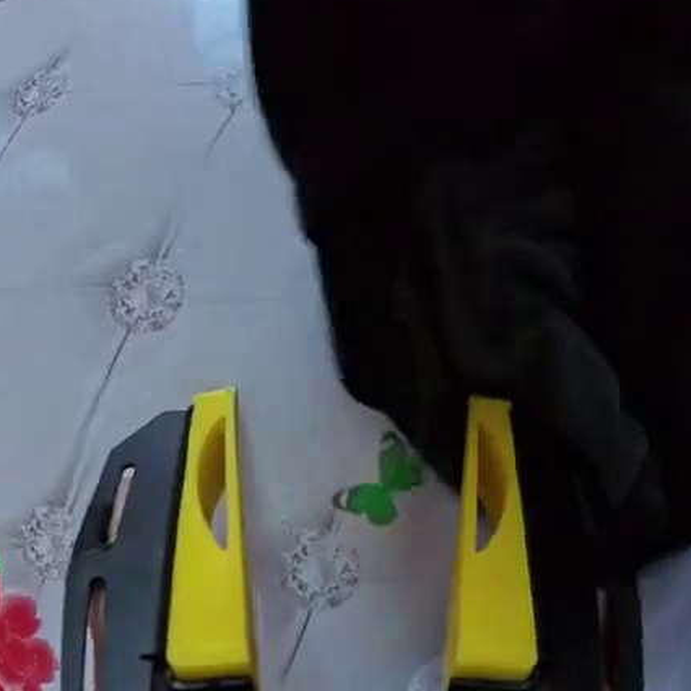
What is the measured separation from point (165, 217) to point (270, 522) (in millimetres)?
146

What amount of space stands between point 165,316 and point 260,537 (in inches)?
4.13

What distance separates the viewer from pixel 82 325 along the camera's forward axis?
0.190m

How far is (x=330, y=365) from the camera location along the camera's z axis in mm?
198

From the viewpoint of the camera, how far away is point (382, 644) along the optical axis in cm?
17.2

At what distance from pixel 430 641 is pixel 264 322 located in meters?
0.161

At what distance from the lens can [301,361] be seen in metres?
0.197

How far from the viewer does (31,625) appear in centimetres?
16.2

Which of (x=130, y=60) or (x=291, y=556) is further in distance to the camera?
(x=130, y=60)

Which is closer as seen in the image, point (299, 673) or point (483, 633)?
point (483, 633)

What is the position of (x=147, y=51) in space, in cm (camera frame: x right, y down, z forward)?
(-11.2, -16.8, 21.8)

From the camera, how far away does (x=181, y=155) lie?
208 mm

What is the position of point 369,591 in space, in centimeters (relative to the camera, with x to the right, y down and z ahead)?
(1.0, 10.5, 17.8)

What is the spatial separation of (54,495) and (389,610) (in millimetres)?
160

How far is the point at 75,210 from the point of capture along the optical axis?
0.651 ft

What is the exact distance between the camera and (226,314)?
19.8cm

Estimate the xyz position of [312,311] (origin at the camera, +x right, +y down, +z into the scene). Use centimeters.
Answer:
(-1.4, -1.5, 20.1)

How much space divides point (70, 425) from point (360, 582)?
14.7 cm

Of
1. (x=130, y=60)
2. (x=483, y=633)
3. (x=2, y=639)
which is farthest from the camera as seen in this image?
(x=130, y=60)

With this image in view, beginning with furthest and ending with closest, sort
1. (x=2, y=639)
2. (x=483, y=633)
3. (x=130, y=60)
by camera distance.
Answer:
(x=130, y=60)
(x=2, y=639)
(x=483, y=633)

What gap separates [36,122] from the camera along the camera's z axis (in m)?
0.204

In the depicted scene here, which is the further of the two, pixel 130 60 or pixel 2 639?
pixel 130 60

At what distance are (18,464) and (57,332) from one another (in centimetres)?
6.4
